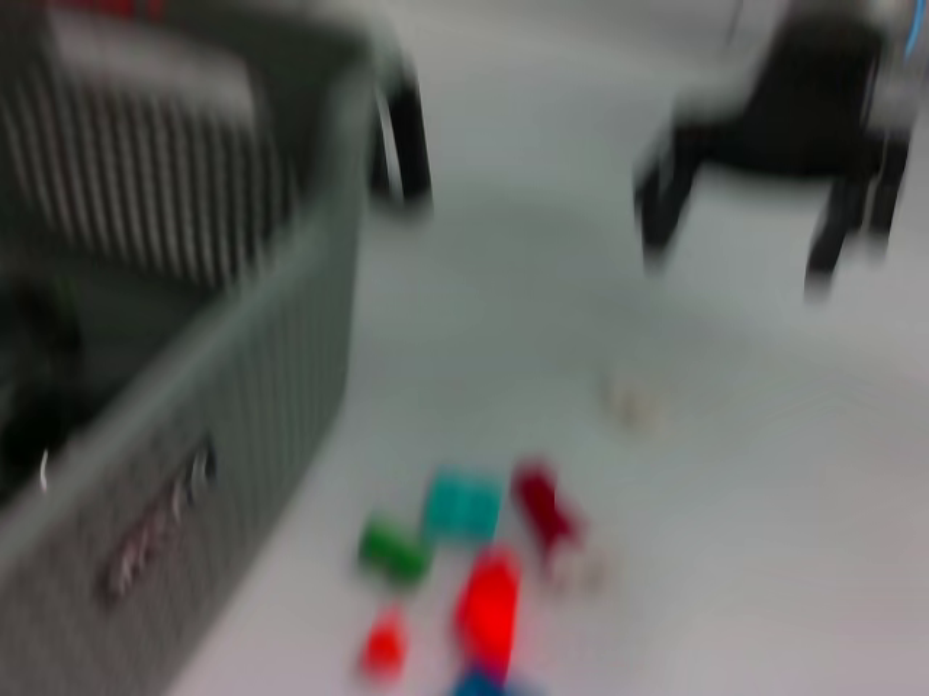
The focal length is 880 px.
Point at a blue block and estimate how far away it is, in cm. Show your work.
Location: (462, 500)
Endpoints: (426, 503), (499, 512)
Apparent size = √((499 − 426)² + (512 − 503)²) = 74 px
Physical size ≈ 3.2 cm
Depth = focal length × physical size / apparent size = 880 × 3.2 / 74 = 38.1 cm
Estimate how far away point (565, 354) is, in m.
0.456
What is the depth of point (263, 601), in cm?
34.5
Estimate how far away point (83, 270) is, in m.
0.461
